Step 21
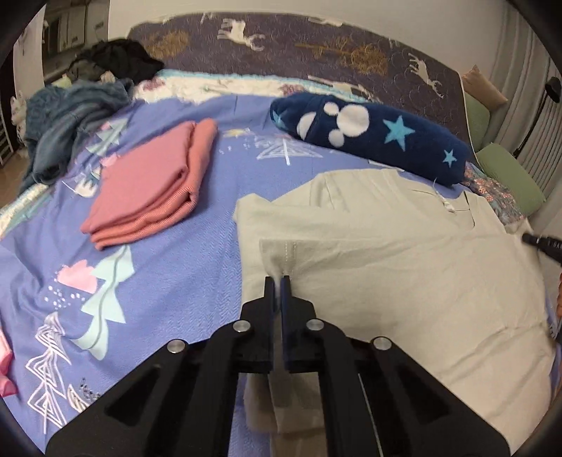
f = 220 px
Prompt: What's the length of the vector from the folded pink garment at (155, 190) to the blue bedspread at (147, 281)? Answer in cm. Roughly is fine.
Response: 11

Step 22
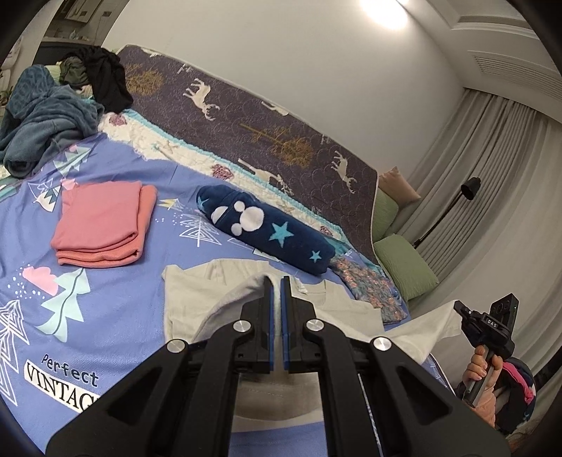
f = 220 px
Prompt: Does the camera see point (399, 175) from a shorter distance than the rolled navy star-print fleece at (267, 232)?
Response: no

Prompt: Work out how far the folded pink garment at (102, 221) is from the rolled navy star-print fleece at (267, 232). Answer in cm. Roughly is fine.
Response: 37

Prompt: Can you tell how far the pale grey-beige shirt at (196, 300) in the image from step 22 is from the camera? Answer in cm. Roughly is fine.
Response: 28

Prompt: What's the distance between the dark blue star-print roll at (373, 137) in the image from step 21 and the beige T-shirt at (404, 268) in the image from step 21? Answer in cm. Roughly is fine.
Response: 24

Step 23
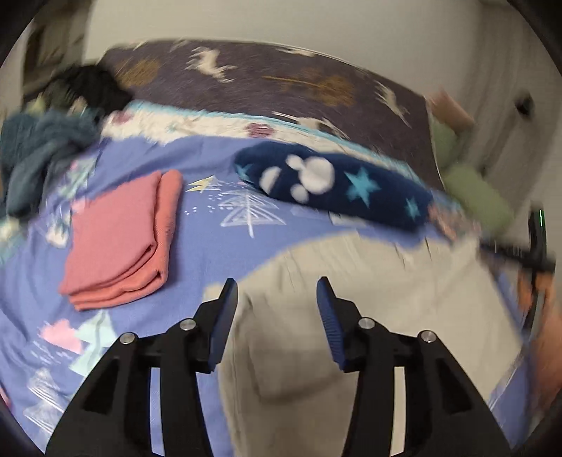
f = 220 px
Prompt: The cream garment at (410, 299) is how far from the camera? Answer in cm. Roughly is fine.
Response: 22

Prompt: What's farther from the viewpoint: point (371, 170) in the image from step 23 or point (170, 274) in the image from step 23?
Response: point (371, 170) in the image from step 23

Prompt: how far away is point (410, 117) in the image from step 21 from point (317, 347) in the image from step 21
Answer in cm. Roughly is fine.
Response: 37

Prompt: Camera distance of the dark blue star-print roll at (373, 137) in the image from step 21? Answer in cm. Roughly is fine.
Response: 31

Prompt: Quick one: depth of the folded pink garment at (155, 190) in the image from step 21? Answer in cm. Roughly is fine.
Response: 23

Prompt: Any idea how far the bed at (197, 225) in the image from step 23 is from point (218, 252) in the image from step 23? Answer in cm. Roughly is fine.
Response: 7

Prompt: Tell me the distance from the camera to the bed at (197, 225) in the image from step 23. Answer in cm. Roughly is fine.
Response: 30

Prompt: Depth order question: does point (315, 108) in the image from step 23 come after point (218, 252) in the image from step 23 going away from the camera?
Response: yes

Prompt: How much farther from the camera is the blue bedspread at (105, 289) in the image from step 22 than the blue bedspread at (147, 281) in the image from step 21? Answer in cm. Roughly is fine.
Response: 7

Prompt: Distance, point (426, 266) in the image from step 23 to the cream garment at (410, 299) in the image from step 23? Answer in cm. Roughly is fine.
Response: 10

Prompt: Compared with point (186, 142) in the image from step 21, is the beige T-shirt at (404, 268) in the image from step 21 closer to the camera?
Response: yes

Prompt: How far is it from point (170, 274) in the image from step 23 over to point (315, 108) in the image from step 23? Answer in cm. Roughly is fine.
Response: 89

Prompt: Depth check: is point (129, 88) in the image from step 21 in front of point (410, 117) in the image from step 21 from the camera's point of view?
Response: no

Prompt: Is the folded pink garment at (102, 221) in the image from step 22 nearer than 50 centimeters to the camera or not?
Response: yes

